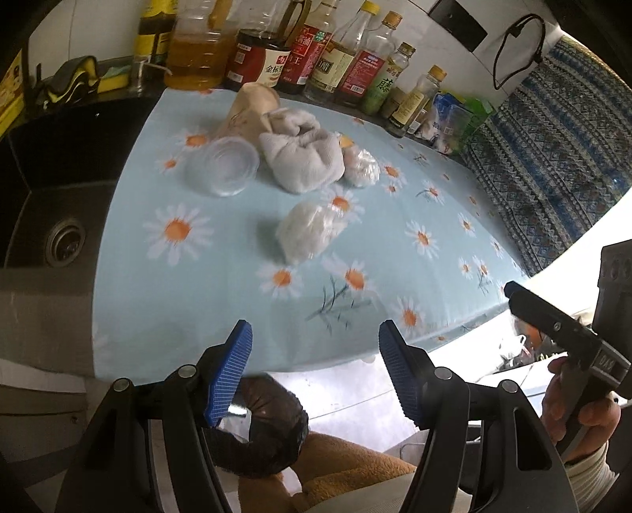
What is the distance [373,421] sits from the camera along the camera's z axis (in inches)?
40.61

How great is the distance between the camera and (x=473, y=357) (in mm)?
1464

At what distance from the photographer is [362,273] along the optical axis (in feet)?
0.81

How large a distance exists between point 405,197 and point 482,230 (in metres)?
0.26

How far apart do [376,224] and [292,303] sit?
6.16 inches

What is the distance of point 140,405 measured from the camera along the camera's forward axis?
0.187 feet

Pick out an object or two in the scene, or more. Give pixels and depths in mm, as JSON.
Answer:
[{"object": "light blue daisy-print cloth", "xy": [245, 300], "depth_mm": 187}]

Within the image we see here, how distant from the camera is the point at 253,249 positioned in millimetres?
211

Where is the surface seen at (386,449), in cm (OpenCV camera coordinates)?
(36.4, 97.6, 97.4)

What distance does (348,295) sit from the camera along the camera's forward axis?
22.9cm

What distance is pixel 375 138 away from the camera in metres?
0.43

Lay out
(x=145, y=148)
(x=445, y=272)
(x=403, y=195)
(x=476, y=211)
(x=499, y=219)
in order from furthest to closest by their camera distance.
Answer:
(x=499, y=219)
(x=476, y=211)
(x=403, y=195)
(x=445, y=272)
(x=145, y=148)

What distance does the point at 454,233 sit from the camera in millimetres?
380

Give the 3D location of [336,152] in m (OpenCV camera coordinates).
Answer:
(0.020, -0.118, 0.239)

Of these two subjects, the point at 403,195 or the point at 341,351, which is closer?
the point at 341,351

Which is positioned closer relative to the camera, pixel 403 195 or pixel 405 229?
pixel 405 229

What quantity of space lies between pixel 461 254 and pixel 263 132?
1.149 feet

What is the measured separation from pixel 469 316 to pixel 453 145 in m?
0.54
